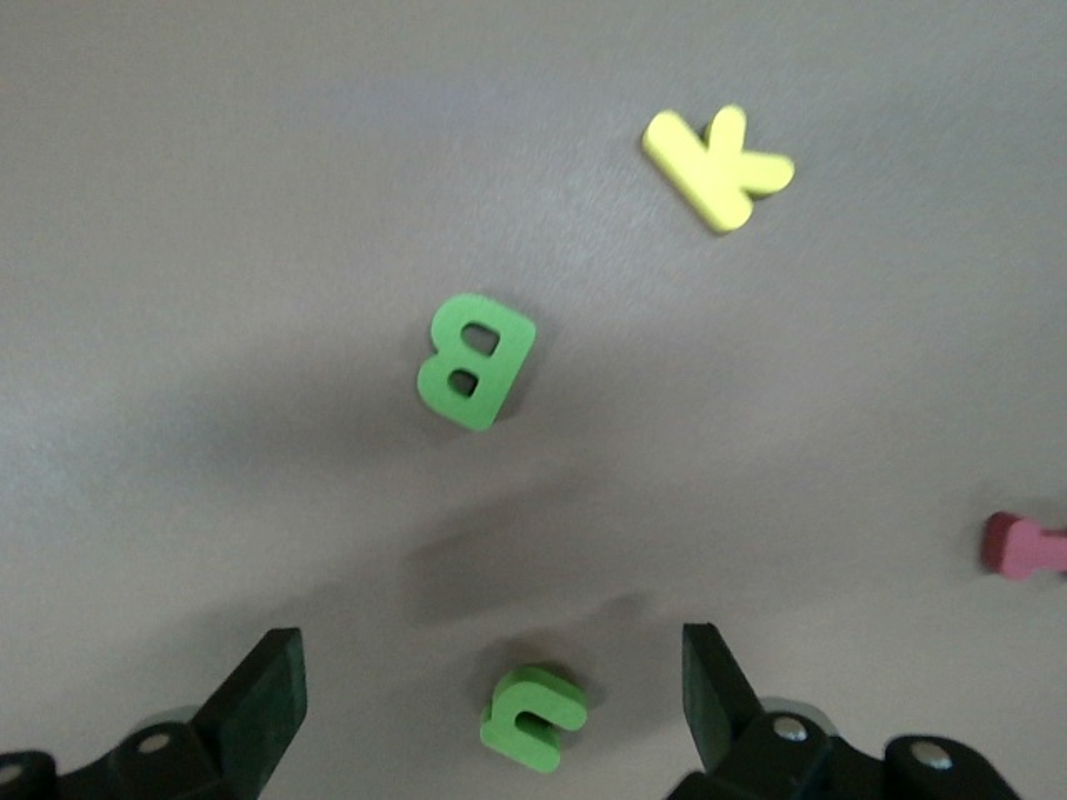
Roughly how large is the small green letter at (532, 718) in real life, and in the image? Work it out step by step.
Actual size ≈ 2.5 cm
Edge pixels: (513, 758), (556, 673)
Apparent size = sqrt((556 - 513)^2 + (758 - 673)^2) = 95 px
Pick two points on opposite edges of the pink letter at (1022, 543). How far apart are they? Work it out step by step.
Actual size ≈ 1.7 cm
Edge pixels: (1022, 517), (1022, 579)
Apparent size = 579 - 517 = 62 px
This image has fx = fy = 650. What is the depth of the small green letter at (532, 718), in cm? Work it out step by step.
Distance from the camera = focal length * actual size / apparent size = 650 * 2.5 / 95 = 17.1 cm
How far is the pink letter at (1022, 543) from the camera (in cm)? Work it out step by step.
Distance from the camera = focal length * actual size / apparent size = 650 * 1.7 / 62 = 17.8 cm
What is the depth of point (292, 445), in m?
0.17
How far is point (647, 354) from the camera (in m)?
0.17
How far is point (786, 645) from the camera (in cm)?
17.8
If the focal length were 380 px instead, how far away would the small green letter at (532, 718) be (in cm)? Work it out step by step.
Distance from the camera = focal length * actual size / apparent size = 380 * 2.5 / 95 = 10.0 cm
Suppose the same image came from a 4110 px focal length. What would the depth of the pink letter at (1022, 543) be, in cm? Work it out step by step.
Distance from the camera = focal length * actual size / apparent size = 4110 * 1.7 / 62 = 112.7 cm
